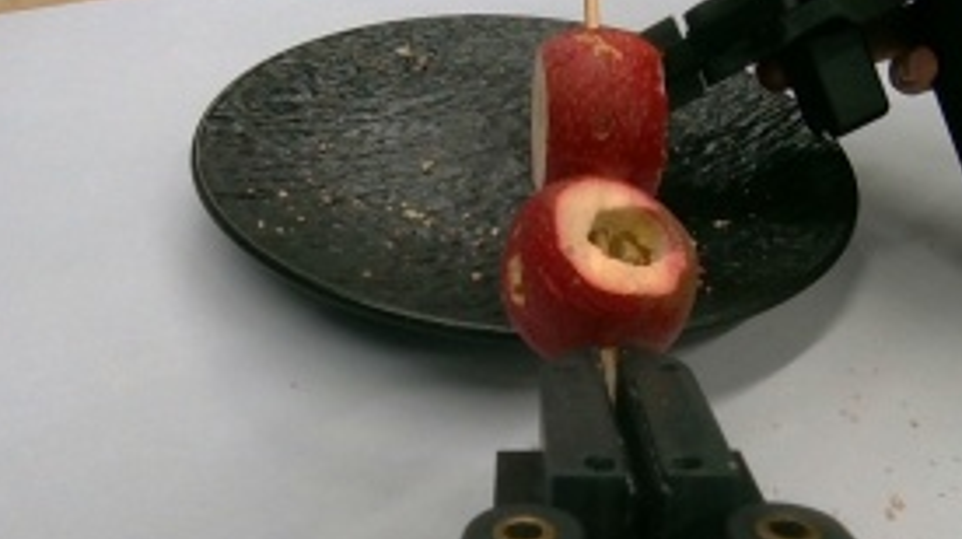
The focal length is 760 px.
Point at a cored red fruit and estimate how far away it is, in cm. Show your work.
Position in the image: (596, 288)
Endpoints: (596, 179), (602, 344)
Span in the image = √((602 − 596)² + (344 − 179)²) = 165 px
Physical span ≈ 2.4 cm
Depth = focal length × physical span ÷ span in the image = 760 × 2.4 ÷ 165 = 11.1 cm
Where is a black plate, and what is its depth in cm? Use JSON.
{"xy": [362, 145], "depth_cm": 25.5}
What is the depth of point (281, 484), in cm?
16.7
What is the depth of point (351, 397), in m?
0.187
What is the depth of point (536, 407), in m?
0.189
